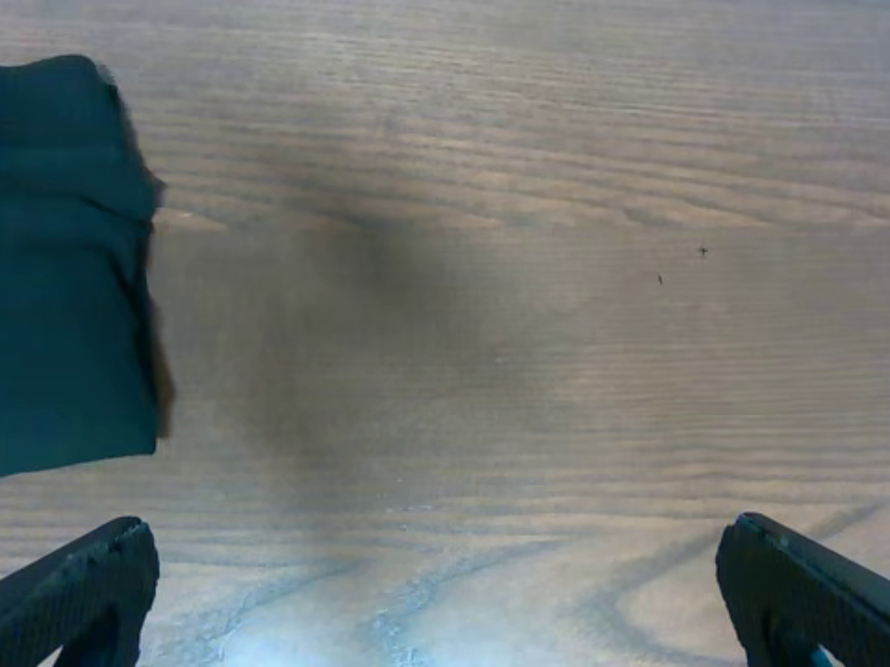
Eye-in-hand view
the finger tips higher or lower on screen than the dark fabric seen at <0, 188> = lower
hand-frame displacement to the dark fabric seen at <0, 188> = left 0.209 m, up 0.010 m and forward 0.213 m
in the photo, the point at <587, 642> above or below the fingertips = below
